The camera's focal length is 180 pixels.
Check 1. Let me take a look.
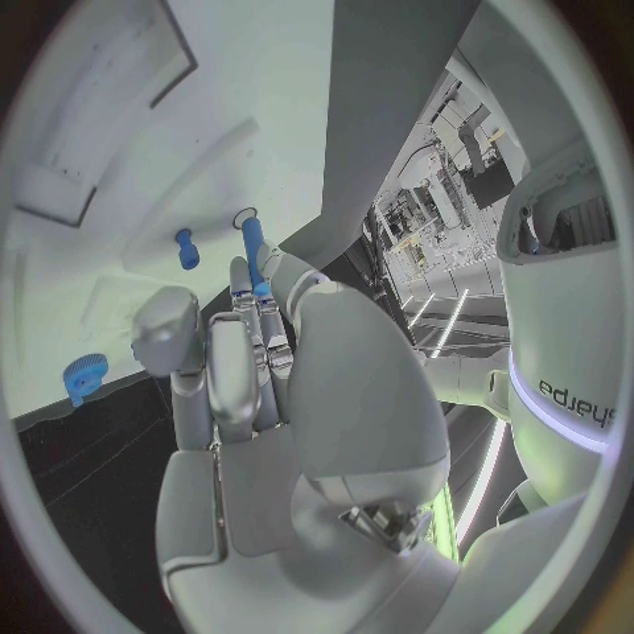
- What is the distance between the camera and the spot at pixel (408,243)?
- 109.1 in.
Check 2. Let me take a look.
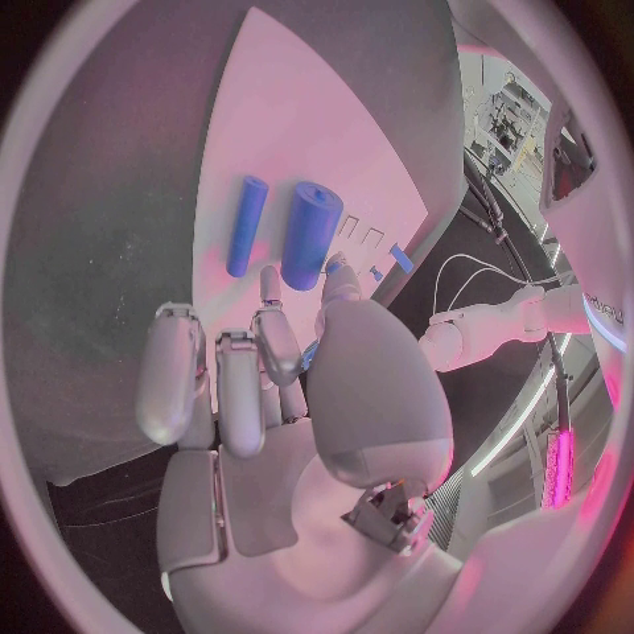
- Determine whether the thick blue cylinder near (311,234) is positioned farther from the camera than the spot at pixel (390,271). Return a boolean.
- False
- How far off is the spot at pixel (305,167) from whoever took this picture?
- 3.9 in.
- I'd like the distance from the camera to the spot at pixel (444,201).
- 13.0 in.
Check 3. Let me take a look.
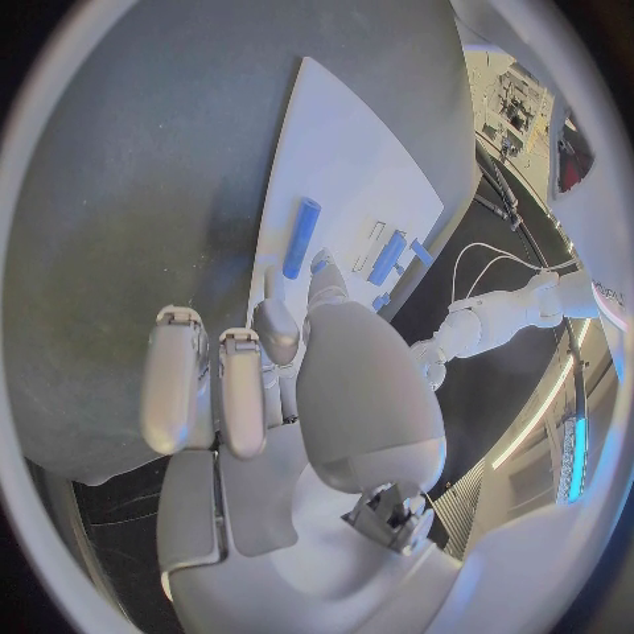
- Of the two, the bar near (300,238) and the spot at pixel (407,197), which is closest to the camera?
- The bar near (300,238).
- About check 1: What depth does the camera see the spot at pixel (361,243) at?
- 28.7 in.
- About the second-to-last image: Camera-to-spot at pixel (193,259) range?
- 3.7 in.
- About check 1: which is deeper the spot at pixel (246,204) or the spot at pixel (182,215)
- The spot at pixel (246,204).
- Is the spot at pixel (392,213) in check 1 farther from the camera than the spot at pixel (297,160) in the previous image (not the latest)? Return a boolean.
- True
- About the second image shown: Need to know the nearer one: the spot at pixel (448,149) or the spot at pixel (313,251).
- The spot at pixel (313,251).
